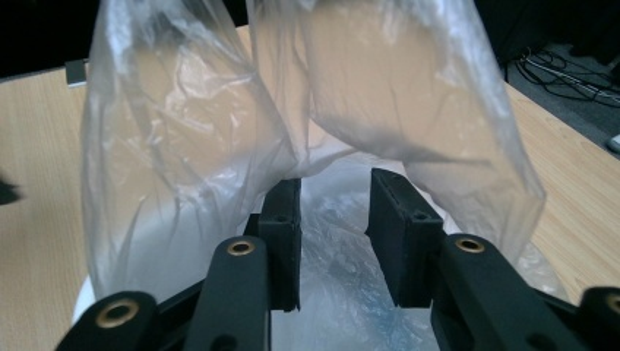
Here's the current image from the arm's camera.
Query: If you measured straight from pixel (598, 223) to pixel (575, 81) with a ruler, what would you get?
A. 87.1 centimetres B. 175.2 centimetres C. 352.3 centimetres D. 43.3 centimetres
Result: B.
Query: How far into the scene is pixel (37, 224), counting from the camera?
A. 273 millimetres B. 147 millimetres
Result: A.
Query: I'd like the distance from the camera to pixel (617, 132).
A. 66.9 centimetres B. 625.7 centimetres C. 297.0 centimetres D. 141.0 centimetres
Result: D.
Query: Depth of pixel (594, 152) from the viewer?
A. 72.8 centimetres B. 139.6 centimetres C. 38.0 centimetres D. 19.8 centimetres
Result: C.
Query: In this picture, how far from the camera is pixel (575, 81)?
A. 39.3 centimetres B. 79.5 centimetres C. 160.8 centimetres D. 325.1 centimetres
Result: C.
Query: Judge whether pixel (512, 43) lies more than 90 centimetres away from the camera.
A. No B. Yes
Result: B.
